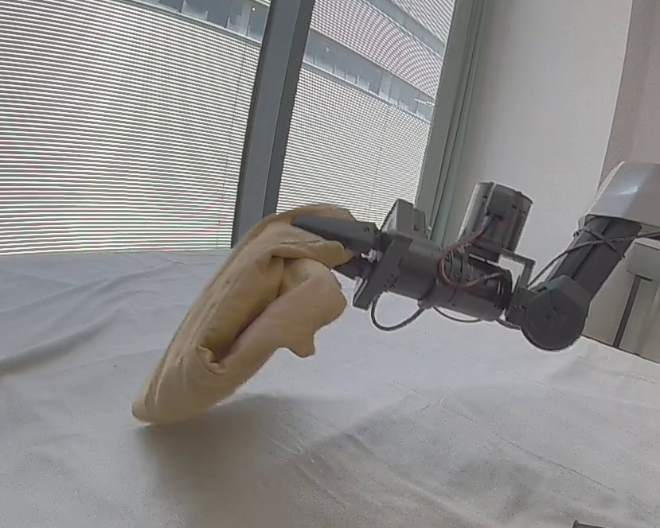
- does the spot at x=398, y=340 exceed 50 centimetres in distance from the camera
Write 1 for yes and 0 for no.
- 1
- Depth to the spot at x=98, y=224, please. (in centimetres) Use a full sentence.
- From where the picture was taken, the spot at x=98, y=224 is about 118.0 centimetres away.
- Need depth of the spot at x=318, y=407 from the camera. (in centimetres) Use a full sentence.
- In camera coordinates, the spot at x=318, y=407 has a depth of 47.4 centimetres.
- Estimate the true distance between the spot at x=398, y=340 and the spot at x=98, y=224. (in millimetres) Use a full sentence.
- Measured in 3D, the distance from the spot at x=398, y=340 to the spot at x=98, y=224 is 972 millimetres.
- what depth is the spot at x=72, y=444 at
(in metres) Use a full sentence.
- The distance from the camera to the spot at x=72, y=444 is 0.327 metres.
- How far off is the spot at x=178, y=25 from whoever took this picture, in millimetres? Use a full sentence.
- In this image, the depth of the spot at x=178, y=25 is roughly 1229 millimetres.
